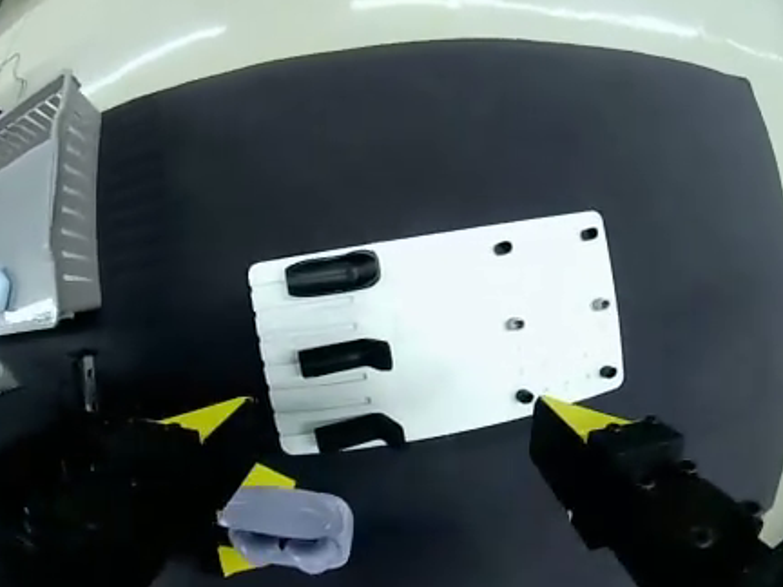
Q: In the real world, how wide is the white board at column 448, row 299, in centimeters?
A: My estimate is 15.5 centimeters.
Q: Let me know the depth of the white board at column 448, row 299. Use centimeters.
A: I'd say 28.9 centimeters.
